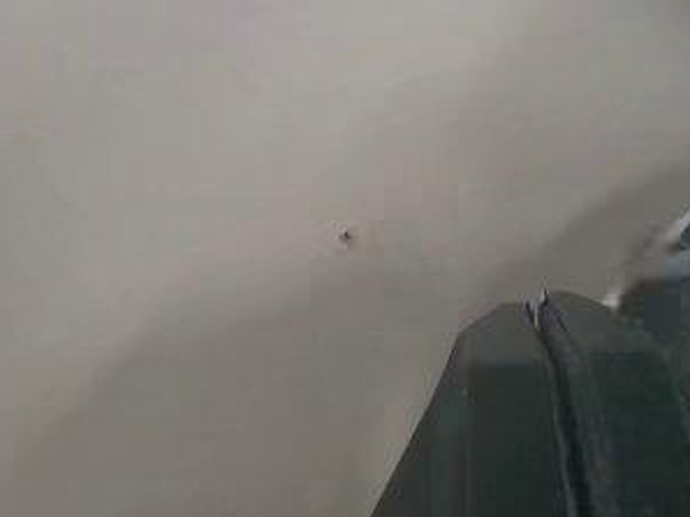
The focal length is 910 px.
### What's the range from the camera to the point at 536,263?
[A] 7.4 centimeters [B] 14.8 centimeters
B

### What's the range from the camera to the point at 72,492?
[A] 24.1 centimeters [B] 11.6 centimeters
B

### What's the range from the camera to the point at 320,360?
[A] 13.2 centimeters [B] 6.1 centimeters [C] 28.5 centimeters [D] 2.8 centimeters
A

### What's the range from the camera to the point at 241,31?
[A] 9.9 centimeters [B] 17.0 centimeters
B

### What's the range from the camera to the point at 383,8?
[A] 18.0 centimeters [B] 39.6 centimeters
A

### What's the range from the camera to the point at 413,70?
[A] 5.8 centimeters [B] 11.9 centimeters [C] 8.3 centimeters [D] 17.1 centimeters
D

